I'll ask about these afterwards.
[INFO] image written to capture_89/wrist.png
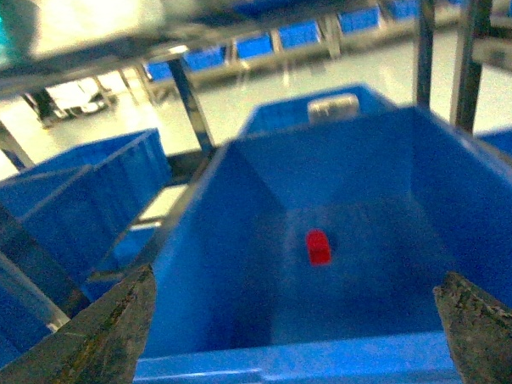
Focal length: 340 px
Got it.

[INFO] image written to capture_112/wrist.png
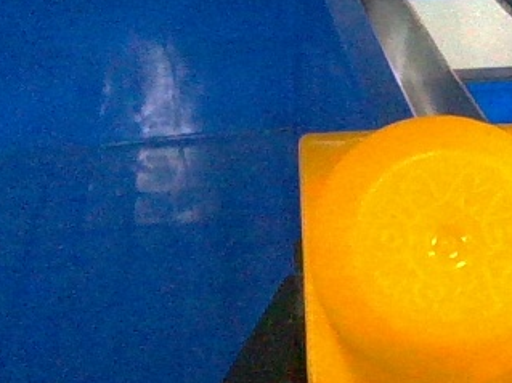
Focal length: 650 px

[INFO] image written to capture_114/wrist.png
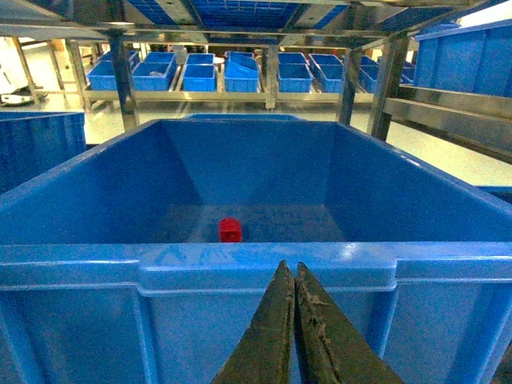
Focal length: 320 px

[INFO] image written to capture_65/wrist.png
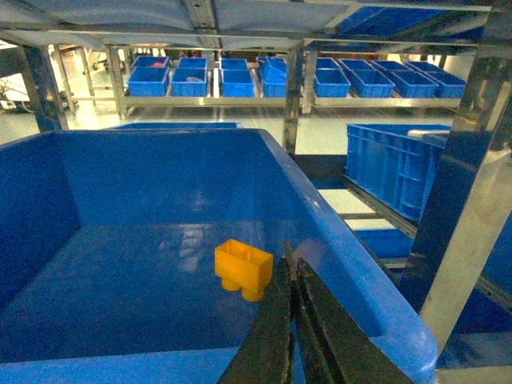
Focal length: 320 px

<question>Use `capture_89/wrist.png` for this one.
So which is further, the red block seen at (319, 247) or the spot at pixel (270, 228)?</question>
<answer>The spot at pixel (270, 228)</answer>
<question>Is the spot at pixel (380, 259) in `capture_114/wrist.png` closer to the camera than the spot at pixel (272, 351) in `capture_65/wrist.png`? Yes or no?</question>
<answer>No</answer>
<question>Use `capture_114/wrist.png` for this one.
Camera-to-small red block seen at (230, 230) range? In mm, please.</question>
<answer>471 millimeters</answer>
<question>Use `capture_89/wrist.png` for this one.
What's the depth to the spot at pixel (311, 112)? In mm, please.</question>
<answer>893 millimeters</answer>
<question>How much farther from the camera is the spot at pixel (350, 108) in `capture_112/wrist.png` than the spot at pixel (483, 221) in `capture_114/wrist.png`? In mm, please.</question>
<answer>54 millimeters</answer>
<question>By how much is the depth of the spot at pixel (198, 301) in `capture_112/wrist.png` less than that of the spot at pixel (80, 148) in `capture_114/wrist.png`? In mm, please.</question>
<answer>550 millimeters</answer>
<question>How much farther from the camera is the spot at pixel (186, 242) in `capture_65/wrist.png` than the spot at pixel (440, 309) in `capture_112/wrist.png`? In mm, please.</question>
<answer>453 millimeters</answer>
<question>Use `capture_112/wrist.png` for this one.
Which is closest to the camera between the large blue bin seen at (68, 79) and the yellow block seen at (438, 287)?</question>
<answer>The yellow block</answer>
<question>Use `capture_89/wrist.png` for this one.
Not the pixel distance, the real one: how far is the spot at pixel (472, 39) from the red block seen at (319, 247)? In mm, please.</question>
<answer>678 millimeters</answer>
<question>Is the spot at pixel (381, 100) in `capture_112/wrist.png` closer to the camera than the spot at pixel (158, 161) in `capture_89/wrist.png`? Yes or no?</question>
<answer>Yes</answer>
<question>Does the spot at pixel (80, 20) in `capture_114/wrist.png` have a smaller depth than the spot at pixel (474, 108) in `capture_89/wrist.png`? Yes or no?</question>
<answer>Yes</answer>
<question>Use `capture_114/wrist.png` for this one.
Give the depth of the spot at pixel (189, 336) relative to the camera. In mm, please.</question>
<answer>176 millimeters</answer>
